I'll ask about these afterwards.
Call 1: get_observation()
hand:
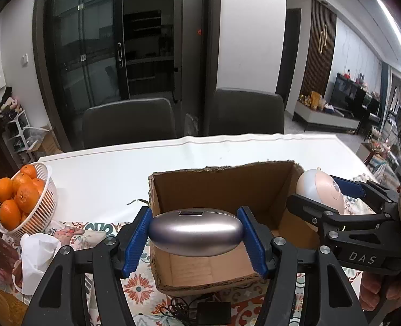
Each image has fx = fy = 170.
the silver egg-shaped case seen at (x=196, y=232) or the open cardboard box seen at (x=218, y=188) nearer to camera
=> The silver egg-shaped case
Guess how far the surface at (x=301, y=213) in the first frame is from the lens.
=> 11.3 cm
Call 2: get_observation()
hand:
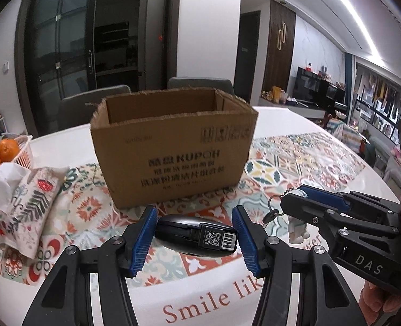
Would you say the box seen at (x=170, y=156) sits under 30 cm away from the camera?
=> Yes
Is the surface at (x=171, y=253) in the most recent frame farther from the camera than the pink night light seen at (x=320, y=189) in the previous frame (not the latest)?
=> Yes
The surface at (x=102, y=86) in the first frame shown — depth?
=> 111.9 cm
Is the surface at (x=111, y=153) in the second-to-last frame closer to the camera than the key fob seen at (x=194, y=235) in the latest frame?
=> No
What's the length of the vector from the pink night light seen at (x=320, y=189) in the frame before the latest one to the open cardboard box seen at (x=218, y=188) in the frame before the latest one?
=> 15.4 cm
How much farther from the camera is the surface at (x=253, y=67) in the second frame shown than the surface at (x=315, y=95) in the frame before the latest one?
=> 64.5 cm
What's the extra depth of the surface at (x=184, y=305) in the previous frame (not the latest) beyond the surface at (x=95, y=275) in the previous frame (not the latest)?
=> 14.9 cm
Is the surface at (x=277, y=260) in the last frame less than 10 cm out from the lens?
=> Yes
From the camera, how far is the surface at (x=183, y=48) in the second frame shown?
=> 115.8 cm
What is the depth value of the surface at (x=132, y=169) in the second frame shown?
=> 20.6 cm
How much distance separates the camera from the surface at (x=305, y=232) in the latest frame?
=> 12.0 cm
